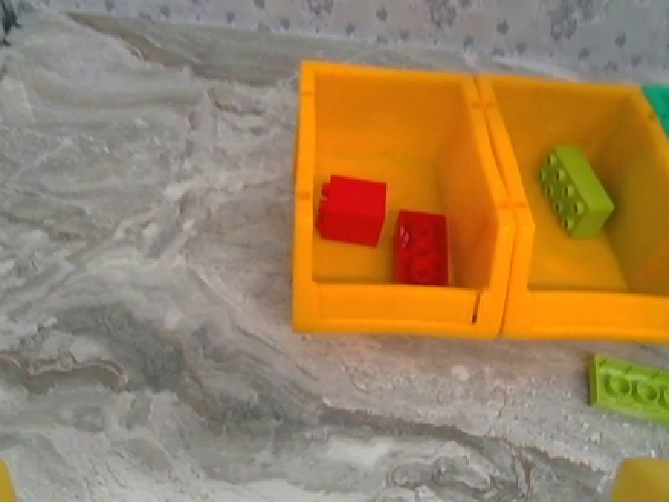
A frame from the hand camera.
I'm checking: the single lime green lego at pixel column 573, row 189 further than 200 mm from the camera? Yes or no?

yes

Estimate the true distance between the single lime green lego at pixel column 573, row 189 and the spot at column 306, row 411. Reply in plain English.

About 245 mm, straight-line.

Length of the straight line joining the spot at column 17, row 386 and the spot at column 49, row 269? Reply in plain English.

Just about 82 mm.

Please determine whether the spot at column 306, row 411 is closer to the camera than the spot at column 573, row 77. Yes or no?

yes

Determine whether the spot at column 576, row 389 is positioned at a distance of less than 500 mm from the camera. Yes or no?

yes

